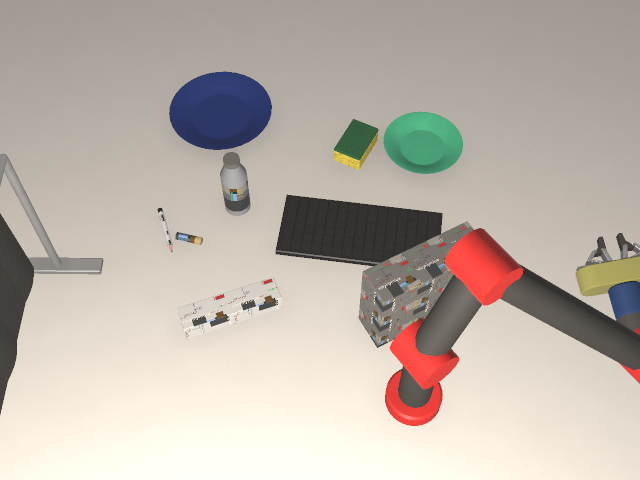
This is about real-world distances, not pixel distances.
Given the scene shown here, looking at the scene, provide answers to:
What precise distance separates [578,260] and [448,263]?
20.75 inches

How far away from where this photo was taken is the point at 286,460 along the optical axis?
135.7 centimetres

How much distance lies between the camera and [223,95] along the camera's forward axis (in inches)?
69.62

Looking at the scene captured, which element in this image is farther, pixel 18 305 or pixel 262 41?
pixel 262 41

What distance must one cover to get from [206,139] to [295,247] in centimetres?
32.0

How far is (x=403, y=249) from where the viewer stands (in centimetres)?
155.1

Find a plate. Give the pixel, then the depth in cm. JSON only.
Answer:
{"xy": [423, 142], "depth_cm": 170.2}

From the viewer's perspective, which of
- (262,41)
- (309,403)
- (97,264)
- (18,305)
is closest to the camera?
(18,305)

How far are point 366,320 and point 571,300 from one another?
37.7 cm

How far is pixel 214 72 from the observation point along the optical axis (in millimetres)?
1777

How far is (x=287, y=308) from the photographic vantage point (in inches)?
59.23

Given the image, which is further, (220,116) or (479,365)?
(220,116)

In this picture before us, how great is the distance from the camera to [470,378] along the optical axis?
1.433 m

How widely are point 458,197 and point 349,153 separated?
0.229 m

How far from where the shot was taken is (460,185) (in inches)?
64.95

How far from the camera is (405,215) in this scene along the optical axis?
5.221 feet

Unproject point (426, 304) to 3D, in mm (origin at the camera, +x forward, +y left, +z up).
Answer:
(1418, -180, -109)

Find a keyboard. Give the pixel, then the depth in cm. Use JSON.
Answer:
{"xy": [351, 230], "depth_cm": 157.3}

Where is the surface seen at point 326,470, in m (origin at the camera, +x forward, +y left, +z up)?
(1.349, -0.010, -0.370)
